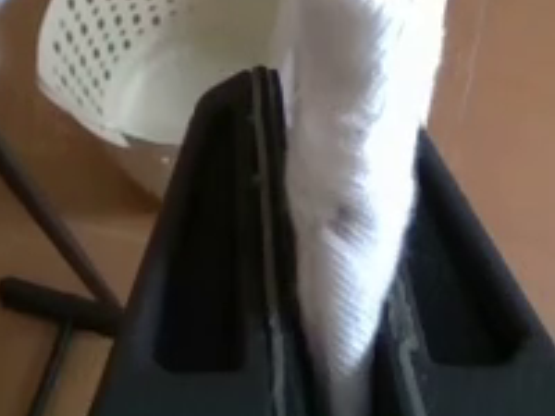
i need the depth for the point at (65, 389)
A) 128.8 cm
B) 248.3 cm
A
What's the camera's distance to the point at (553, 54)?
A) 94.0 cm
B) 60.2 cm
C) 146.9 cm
C
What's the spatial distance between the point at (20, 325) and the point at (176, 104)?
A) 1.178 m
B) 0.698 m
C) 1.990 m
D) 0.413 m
D
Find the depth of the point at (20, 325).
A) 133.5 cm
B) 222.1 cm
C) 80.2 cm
A
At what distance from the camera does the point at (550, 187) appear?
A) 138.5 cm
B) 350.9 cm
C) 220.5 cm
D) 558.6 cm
A
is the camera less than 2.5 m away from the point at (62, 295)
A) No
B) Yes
B
